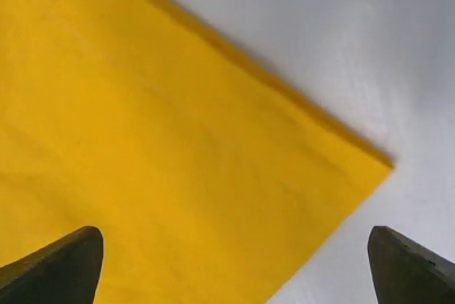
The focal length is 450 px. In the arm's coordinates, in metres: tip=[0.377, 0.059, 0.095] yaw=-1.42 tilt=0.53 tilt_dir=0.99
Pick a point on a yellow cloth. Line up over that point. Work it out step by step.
Yellow cloth: at (55, 100)
Spot straight below the gripper: (301, 141)
Offset right in the image ≈ -0.146 m
Offset up in the image ≈ -0.002 m
Image right, in the arm's axes = (cos(yaw), sin(yaw)) = (cos(-1.42), sin(-1.42)) = (0.150, -0.989)
Image up, in the arm's axes = (-sin(yaw), cos(yaw)) = (0.989, 0.150)
Move = offset right * image right + offset up * image up = -0.146 * (0.150, -0.989) + (-0.002) * (0.989, 0.150) = (-0.024, 0.144) m
New position = tip + move = (0.377, 0.059) + (-0.024, 0.144) = (0.353, 0.203) m
Distance to move = sqrt((-0.024)^2 + 0.144^2) = 0.146 m
Lined up before moving (within 0.02 m)? 0.146 >= 0.02, so no
